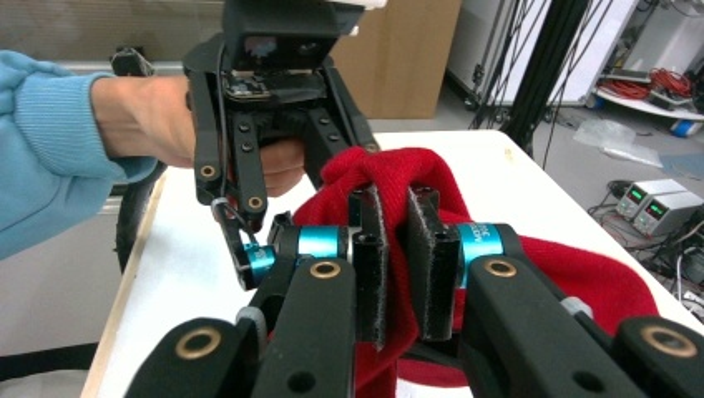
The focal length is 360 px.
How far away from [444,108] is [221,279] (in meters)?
2.046

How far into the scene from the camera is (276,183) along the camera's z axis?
216 mm

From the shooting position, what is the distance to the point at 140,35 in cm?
165.9

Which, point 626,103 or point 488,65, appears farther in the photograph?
point 626,103

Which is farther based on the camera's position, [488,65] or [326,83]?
[488,65]

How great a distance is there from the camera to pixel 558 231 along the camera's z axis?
17.86 inches

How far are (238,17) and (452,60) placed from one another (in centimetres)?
237.3

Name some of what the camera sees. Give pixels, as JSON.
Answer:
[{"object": "cap", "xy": [581, 274]}]

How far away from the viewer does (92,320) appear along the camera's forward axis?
109.2cm

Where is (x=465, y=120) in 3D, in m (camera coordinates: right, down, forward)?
(0.658, -0.452, 2.084)

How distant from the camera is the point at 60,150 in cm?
23.2

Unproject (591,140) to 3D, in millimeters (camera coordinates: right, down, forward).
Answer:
(1412, -343, 2109)

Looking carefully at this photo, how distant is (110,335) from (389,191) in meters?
0.330

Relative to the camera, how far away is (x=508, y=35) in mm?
1129

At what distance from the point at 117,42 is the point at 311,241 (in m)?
2.045

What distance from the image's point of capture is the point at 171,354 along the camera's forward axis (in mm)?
50

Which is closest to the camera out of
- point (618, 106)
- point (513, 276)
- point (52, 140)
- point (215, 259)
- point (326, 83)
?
point (513, 276)

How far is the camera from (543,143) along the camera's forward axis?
6.656 ft
